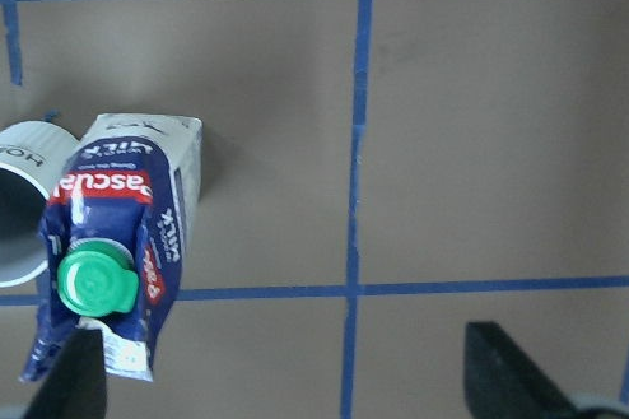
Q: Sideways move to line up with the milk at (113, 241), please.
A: 66 millimeters to the left
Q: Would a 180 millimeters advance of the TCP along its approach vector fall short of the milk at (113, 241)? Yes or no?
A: No
